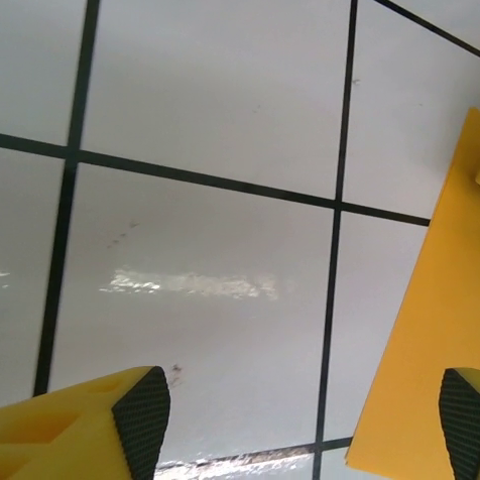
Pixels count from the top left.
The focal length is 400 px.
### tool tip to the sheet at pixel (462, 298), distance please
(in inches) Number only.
5.6

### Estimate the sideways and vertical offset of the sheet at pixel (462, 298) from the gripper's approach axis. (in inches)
3.3 to the right / 1.9 down

